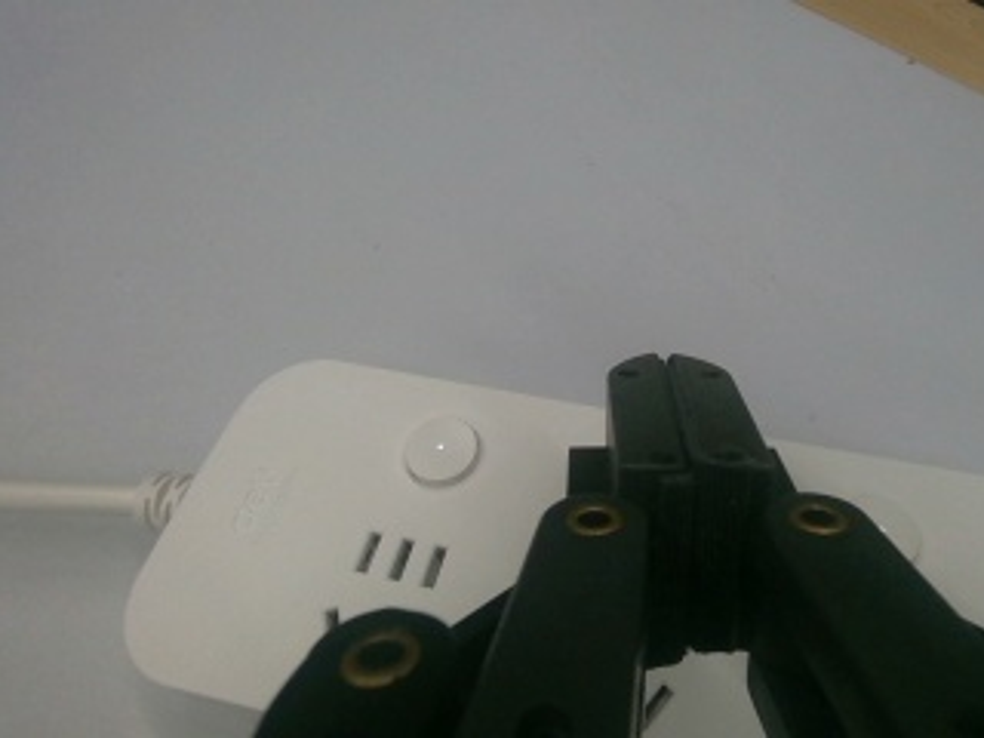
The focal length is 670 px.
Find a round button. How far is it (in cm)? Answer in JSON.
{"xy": [444, 447], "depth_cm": 13.1}
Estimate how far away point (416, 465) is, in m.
0.128
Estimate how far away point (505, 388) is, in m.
0.177
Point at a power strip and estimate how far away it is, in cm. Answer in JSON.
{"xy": [379, 484], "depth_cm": 12.8}
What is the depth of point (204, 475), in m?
0.129
